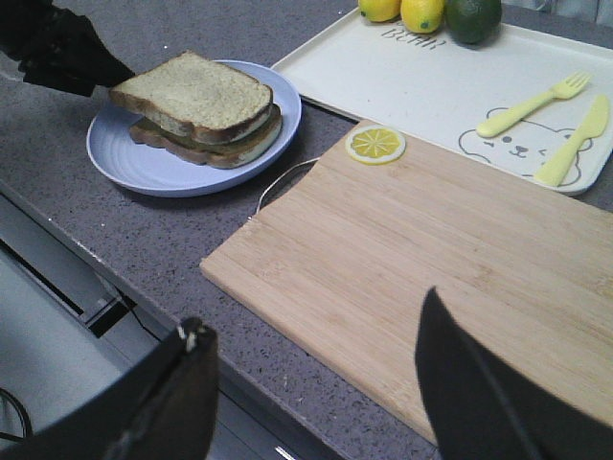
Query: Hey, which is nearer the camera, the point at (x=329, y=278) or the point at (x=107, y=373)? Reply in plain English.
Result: Closer: the point at (x=329, y=278)
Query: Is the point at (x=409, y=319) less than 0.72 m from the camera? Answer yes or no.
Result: yes
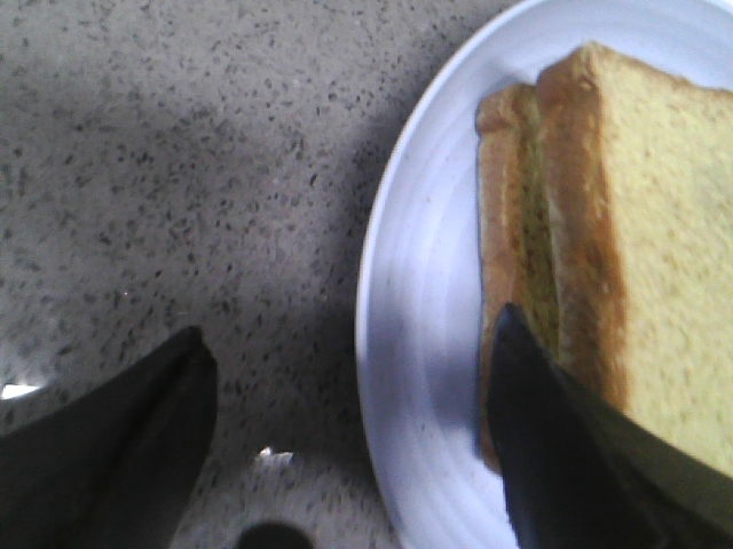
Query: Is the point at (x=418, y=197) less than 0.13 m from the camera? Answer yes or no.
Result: no
